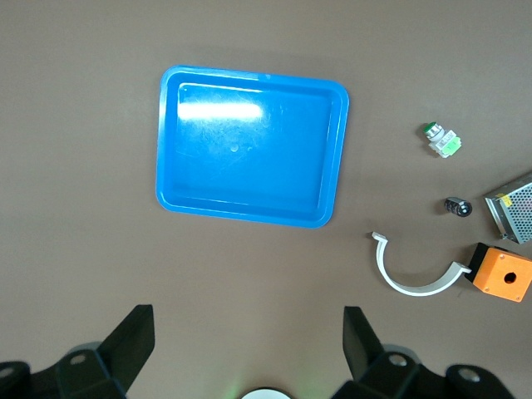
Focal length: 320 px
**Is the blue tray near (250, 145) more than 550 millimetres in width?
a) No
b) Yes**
a

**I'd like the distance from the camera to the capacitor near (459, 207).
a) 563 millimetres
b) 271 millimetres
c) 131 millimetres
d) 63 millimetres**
a

